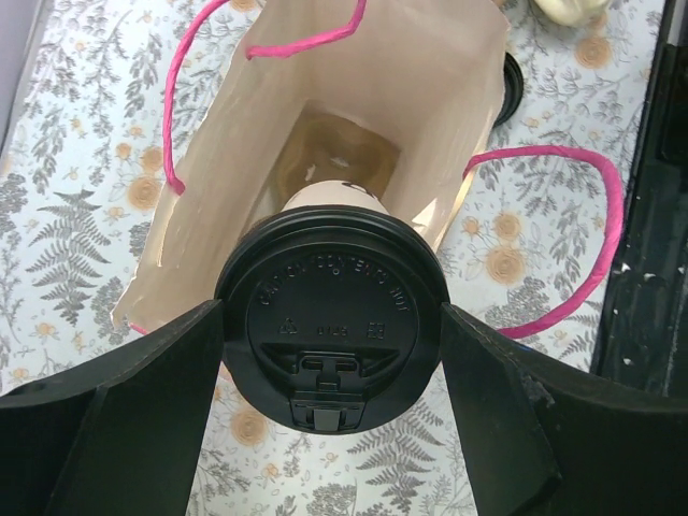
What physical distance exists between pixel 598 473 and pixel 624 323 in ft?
1.530

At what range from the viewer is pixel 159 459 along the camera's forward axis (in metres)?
0.094

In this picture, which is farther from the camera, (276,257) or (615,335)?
(615,335)

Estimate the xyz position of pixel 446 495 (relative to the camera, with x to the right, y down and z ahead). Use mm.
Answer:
(116, 243, 436)

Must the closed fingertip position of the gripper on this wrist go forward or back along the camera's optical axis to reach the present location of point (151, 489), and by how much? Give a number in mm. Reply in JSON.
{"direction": "back", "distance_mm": 60}

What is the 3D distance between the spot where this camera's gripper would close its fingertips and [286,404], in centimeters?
4.0

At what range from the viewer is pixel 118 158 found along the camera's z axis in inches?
19.29

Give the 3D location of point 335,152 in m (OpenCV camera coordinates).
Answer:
(0.000, -0.118, 0.452)

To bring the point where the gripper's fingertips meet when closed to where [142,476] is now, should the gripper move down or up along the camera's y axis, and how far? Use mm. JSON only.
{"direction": "down", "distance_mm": 26}

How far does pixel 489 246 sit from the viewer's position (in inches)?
17.91

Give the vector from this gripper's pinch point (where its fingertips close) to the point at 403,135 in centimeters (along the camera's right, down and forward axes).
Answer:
(6.7, -13.9, 25.5)

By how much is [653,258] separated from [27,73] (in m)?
0.752

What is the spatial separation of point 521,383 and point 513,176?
424 mm

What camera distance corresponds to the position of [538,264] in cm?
45.0

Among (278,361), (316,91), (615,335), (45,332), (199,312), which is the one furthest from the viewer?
(45,332)

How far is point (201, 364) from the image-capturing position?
0.402 feet

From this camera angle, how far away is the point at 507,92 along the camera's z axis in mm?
457

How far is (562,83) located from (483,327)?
46.1cm

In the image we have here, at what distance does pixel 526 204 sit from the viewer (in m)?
0.456

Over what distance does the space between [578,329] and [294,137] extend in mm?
360

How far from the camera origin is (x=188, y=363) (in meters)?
0.112

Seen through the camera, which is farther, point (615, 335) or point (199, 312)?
point (615, 335)

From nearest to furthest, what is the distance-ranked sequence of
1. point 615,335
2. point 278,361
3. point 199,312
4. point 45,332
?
point 199,312 < point 278,361 < point 615,335 < point 45,332

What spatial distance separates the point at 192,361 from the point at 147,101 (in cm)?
47.3

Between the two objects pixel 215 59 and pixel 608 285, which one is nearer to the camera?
pixel 608 285

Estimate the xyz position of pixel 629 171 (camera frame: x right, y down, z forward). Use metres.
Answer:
(0.319, -0.098, 0.453)

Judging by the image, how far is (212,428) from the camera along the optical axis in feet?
1.501
